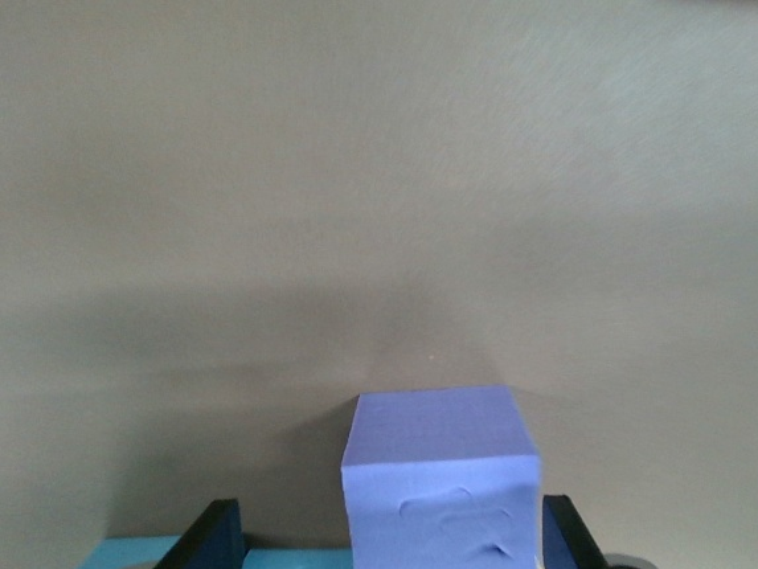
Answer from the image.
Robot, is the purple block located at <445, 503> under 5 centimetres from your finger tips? Yes
